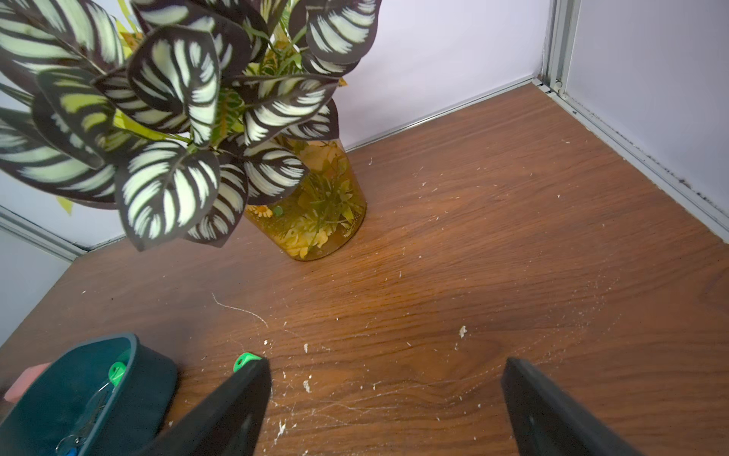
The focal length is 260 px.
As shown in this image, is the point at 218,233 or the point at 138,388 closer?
the point at 218,233

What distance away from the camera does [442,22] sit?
0.40 meters

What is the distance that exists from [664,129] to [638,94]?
0.05m

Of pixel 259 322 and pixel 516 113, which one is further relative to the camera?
pixel 516 113

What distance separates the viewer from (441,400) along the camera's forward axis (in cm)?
21.0

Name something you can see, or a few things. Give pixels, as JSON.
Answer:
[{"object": "green key", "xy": [245, 360]}]

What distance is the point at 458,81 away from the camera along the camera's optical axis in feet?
1.52

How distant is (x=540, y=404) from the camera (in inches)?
2.91

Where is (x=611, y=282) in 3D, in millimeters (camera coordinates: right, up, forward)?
(201, -42, 219)

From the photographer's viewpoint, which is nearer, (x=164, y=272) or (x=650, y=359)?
(x=650, y=359)

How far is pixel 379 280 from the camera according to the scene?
0.30m

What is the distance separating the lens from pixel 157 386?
0.29 m

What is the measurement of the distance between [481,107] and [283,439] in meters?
0.52

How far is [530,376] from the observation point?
82 mm

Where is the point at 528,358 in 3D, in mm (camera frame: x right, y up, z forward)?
(122, -97, 206)

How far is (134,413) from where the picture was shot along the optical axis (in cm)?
26.5

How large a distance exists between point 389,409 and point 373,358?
0.04m

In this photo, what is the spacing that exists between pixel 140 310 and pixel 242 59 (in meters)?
0.51
